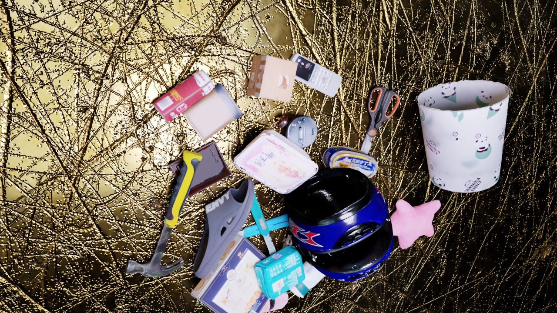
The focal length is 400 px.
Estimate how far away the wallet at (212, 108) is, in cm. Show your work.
Opposite edges: (192, 127), (231, 97)
Physical span parallel to the image plane ≈ 11.3 cm
Span in pixels = sqrt((231 - 192)^2 + (127 - 97)^2) = 49 px
Depth = focal length * physical span / span in pixels = 400 * 11.3 / 49 = 92.2 cm
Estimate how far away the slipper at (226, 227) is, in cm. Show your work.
Opposite edges: (254, 184), (193, 270)
Physical span parallel to the image plane ≈ 24.9 cm
Span in pixels = sqrt((254 - 193)^2 + (270 - 184)^2) = 105 px
Depth = focal length * physical span / span in pixels = 400 * 24.9 / 105 = 94.9 cm
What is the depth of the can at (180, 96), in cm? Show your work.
Opposite edges: (159, 113), (209, 77)
Physical span parallel to the image plane ≈ 13.5 cm
Span in pixels = sqrt((209 - 159)^2 + (113 - 77)^2) = 62 px
Depth = focal length * physical span / span in pixels = 400 * 13.5 / 62 = 87.1 cm
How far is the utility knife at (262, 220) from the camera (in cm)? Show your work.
Opposite edges: (253, 199), (274, 253)
Physical span parallel to the image plane ≈ 14.7 cm
Span in pixels = sqrt((274 - 253)^2 + (253 - 199)^2) = 58 px
Depth = focal length * physical span / span in pixels = 400 * 14.7 / 58 = 101.4 cm
